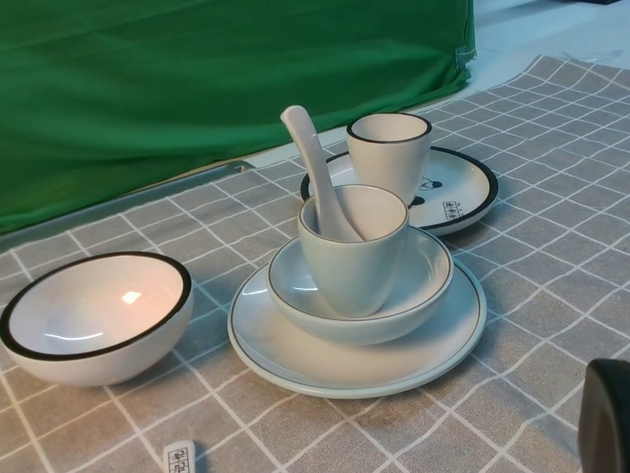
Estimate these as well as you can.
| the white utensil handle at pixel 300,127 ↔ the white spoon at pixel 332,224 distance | 69 millimeters |
